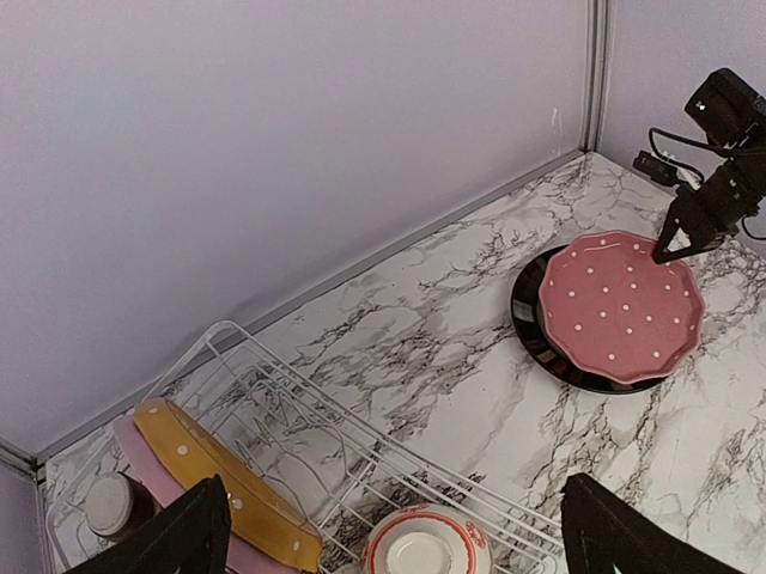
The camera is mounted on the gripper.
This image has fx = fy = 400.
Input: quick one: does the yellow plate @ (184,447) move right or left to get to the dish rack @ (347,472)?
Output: right
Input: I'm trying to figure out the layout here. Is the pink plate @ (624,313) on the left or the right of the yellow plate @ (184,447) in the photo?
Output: right
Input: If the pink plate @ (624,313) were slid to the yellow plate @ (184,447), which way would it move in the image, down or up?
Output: down
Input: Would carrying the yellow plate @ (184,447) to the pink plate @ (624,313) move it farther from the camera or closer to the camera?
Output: farther
